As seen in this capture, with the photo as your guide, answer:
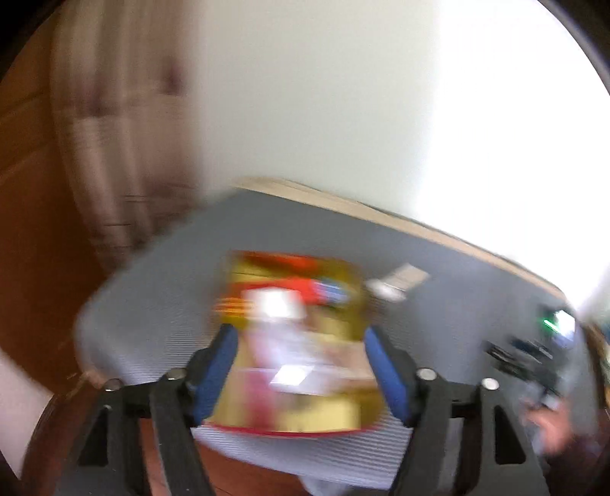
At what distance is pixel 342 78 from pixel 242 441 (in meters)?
0.716

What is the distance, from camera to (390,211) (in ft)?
2.032

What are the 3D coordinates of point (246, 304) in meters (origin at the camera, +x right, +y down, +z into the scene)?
(-0.073, 0.055, 0.293)

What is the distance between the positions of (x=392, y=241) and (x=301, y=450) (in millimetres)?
445

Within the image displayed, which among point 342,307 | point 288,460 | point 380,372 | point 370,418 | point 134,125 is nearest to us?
point 380,372

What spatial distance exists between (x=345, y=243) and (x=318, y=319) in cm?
21.1

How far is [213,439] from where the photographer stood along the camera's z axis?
0.629 ft

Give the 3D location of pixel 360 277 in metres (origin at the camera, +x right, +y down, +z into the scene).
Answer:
(0.100, 0.028, 0.405)

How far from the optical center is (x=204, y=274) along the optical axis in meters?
0.367

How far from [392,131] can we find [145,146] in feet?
2.340

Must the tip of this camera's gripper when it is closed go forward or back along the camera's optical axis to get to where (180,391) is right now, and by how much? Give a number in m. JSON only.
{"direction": "back", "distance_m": 0.069}

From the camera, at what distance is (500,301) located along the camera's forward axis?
0.387 m

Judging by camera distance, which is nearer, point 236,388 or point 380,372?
point 380,372

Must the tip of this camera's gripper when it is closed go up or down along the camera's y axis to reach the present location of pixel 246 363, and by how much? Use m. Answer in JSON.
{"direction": "down", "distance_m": 0.084}

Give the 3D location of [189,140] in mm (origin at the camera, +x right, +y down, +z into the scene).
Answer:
(-406, -431, 689)

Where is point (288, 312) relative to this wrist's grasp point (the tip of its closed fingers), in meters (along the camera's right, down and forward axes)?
(-0.018, 0.029, 0.164)

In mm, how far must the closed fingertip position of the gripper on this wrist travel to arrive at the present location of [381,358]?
54

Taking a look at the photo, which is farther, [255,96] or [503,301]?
[255,96]

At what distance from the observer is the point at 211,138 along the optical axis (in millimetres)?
666

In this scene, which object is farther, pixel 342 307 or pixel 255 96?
pixel 255 96

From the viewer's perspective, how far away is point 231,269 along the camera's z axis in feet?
1.176

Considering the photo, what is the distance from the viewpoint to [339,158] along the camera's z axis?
58.7cm

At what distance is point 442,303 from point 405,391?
38.2cm

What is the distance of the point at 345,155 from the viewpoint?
0.575 metres

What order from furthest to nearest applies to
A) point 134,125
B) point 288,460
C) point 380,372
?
point 134,125
point 288,460
point 380,372

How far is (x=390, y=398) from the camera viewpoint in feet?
0.238

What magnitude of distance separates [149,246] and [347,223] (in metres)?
0.435
